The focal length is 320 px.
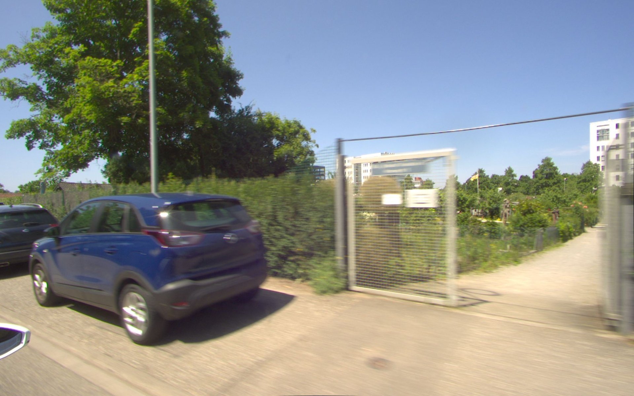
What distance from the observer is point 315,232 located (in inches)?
219

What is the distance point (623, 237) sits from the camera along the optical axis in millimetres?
3635

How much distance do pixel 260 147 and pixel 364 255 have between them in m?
15.4

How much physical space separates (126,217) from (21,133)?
17614 millimetres

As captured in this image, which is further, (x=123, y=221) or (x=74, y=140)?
(x=74, y=140)

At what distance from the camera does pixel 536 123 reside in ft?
12.3

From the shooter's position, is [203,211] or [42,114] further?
[42,114]

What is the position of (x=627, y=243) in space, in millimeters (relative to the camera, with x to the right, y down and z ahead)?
(3224, 395, 3373)

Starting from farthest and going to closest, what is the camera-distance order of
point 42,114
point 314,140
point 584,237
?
point 584,237, point 314,140, point 42,114

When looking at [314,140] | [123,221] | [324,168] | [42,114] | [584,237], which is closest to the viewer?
[123,221]

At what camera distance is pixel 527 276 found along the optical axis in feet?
30.3

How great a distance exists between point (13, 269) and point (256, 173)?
12.2 metres

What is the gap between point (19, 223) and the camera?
22.9 ft

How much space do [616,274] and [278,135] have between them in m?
18.3

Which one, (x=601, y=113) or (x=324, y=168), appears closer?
(x=601, y=113)

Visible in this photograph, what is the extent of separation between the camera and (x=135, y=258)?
11.2 ft

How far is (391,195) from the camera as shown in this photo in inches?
245

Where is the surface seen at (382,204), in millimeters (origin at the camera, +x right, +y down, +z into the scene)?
(1299, 6, 6445)

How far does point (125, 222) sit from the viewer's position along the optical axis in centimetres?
370

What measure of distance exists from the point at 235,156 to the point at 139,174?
231 inches

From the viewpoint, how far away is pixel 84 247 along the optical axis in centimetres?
405

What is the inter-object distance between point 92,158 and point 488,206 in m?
34.6

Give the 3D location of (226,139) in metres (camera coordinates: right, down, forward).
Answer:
(-5.12, -3.51, 18.32)
